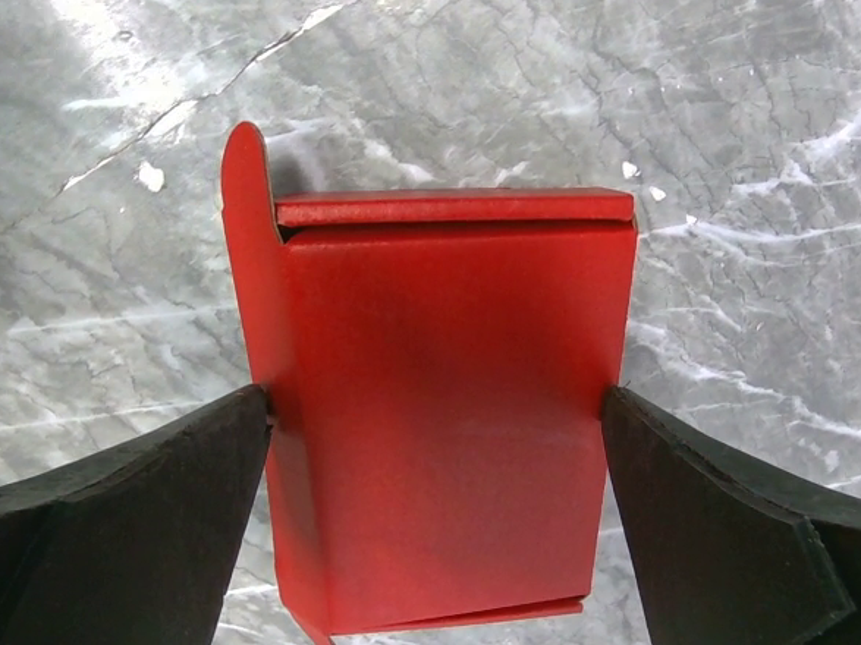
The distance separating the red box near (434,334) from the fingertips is 2 cm.
